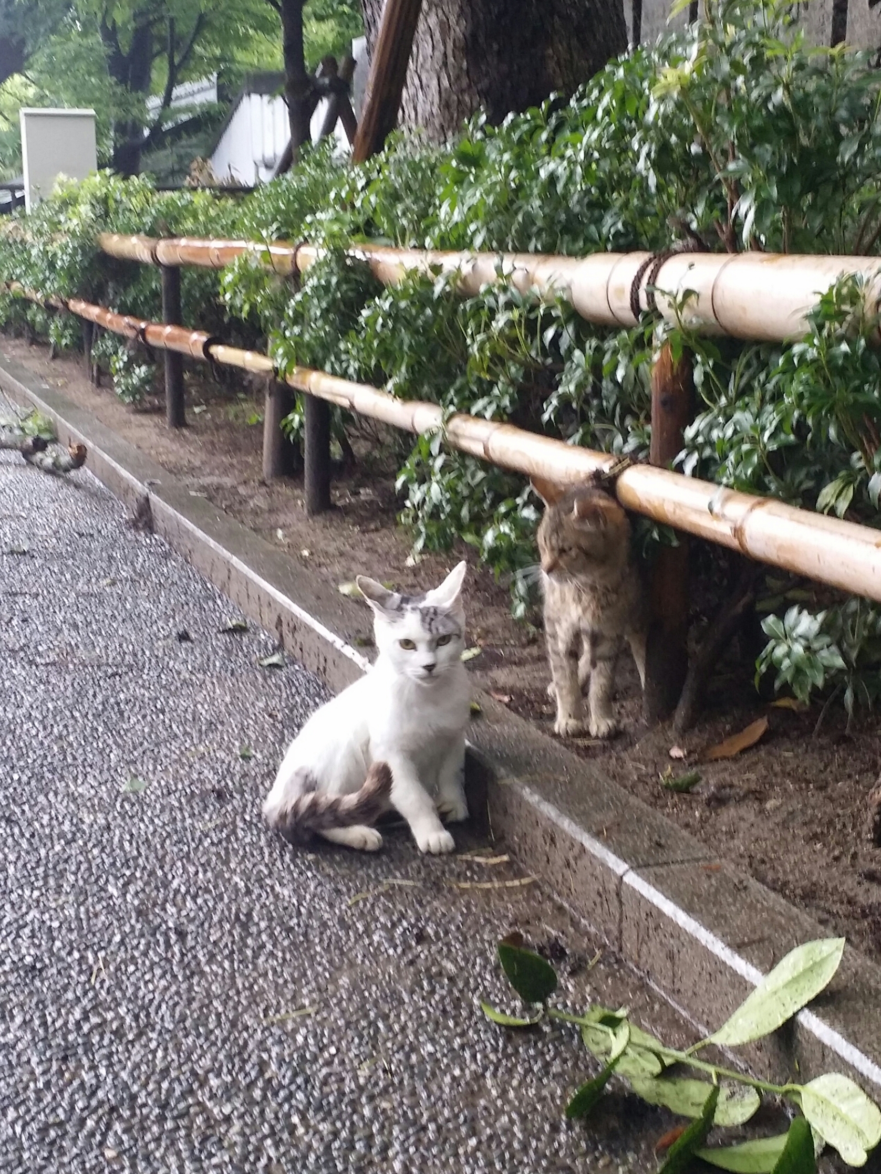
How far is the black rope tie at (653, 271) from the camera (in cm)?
298.2
